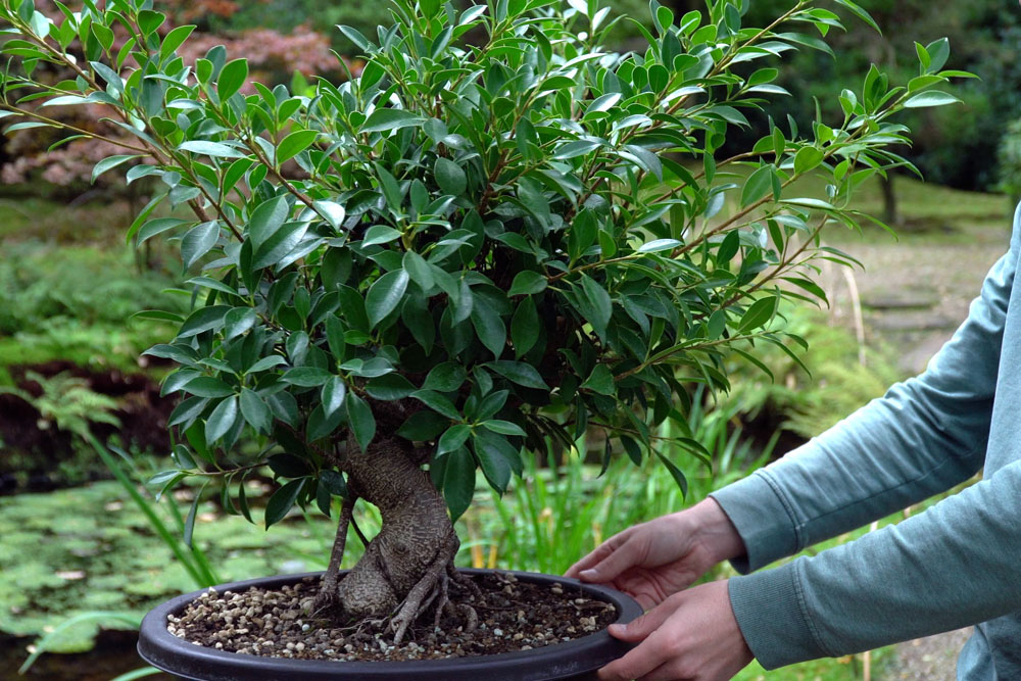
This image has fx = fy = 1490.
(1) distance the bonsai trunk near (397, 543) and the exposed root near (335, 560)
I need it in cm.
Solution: Roughly 5.9cm
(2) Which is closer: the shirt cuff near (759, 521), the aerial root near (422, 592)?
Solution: The aerial root
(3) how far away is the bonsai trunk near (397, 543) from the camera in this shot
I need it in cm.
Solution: Roughly 137.4cm
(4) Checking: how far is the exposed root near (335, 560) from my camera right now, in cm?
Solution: Roughly 137.0cm
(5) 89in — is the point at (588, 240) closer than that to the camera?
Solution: Yes
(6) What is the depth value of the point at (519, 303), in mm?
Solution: Roughly 1249mm
